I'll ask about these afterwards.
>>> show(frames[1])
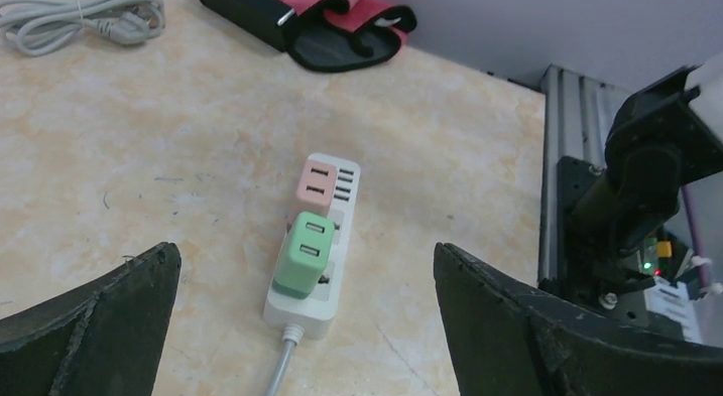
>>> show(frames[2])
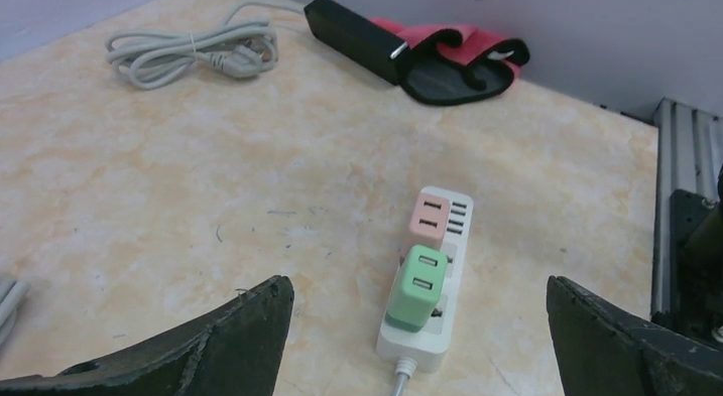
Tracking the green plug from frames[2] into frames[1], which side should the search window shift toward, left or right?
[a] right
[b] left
[b]
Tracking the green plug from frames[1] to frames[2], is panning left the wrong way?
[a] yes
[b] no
[a]
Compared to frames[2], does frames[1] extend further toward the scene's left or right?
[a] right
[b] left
[a]
